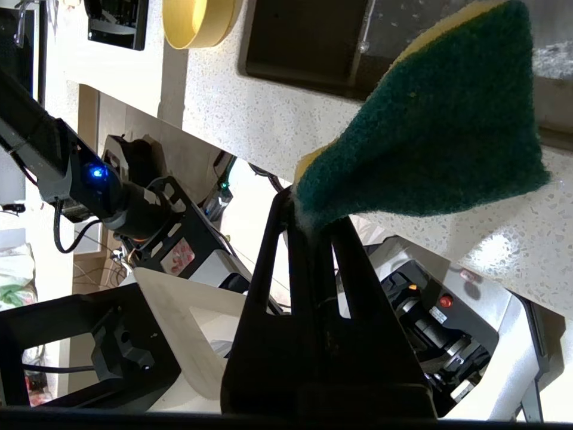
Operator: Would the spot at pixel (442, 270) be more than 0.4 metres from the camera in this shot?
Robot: yes
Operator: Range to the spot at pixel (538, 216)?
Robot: Measured from the camera, the spot at pixel (538, 216) is 0.265 metres away.
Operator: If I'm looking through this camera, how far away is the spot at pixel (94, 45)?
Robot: The spot at pixel (94, 45) has a depth from the camera of 0.863 metres.
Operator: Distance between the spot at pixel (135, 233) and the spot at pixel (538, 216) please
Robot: The direct distance between the spot at pixel (135, 233) and the spot at pixel (538, 216) works out to 0.556 metres.
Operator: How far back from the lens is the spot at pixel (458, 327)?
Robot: The picture puts the spot at pixel (458, 327) at a depth of 0.927 metres.
